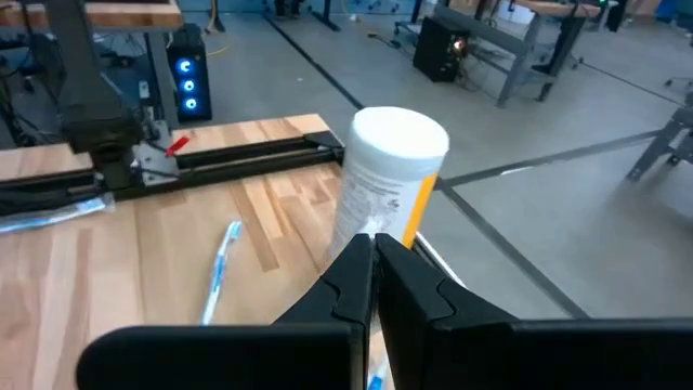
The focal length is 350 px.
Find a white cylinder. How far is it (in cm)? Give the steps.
Location: (397, 142)
Edges: (343, 179), (430, 192)
Span in pixels = sqrt((430 - 343)^2 + (192 - 179)^2) = 88 px
Real span ≈ 9.5 cm
Depth = focal length * real span / span in pixels = 350 * 9.5 / 88 = 37.8 cm
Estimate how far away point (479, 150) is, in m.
2.491
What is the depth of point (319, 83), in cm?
302.5
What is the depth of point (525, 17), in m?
3.112
